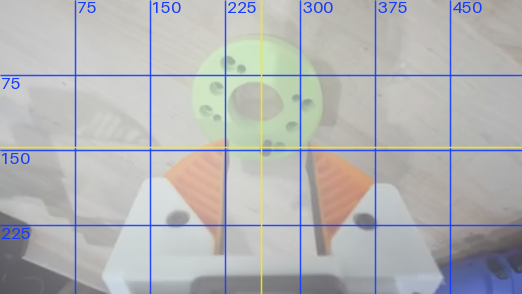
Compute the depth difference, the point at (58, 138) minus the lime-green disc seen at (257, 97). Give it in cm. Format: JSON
{"answer_cm": 4.0}
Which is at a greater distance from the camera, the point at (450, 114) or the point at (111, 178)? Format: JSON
{"answer": "point at (111, 178)"}
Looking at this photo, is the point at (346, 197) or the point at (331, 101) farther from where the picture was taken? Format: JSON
{"answer": "point at (331, 101)"}
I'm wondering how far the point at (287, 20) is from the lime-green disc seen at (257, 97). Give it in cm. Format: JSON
{"answer_cm": 5.5}
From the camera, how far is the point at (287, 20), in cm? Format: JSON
{"answer_cm": 18.7}
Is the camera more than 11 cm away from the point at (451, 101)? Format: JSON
{"answer": true}
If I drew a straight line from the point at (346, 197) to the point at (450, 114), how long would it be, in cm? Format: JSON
{"answer_cm": 12.9}
